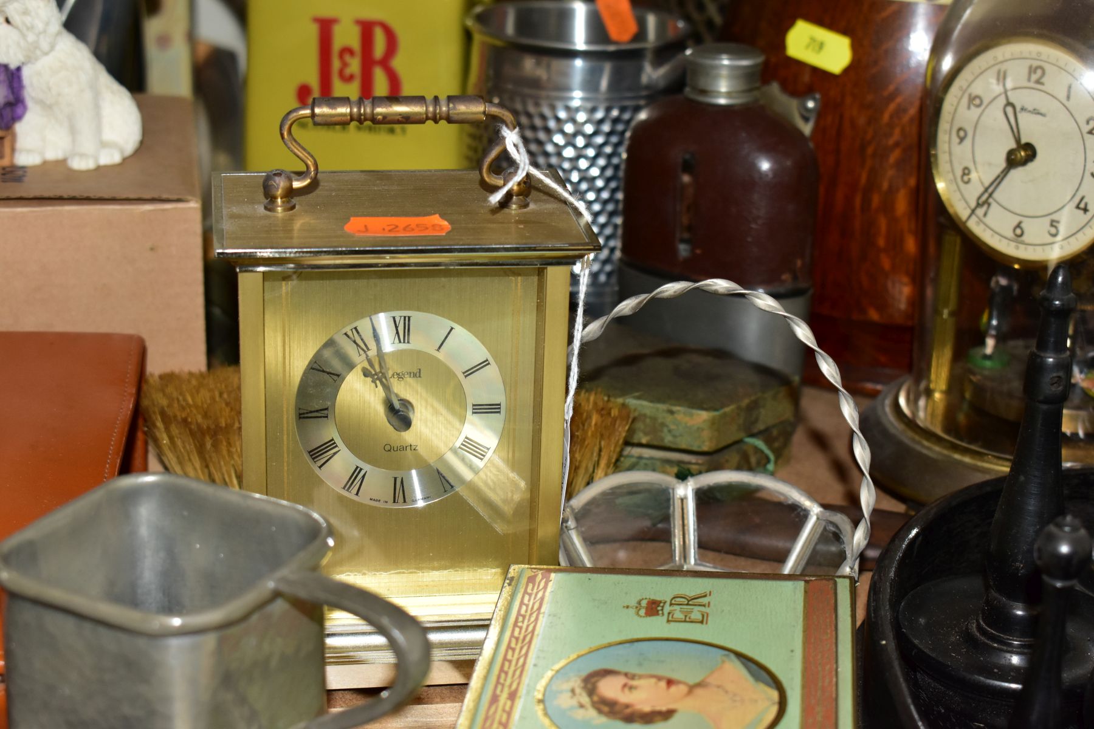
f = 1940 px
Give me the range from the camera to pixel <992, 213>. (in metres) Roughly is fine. 0.65
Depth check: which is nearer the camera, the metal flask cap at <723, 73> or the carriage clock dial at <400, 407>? carriage clock dial
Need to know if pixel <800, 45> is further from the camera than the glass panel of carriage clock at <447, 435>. yes
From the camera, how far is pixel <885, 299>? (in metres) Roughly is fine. 0.77
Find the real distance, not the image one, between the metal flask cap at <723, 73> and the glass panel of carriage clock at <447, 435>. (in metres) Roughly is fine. 0.24
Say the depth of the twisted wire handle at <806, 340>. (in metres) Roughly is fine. 0.56
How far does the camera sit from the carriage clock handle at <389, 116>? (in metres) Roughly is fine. 0.54
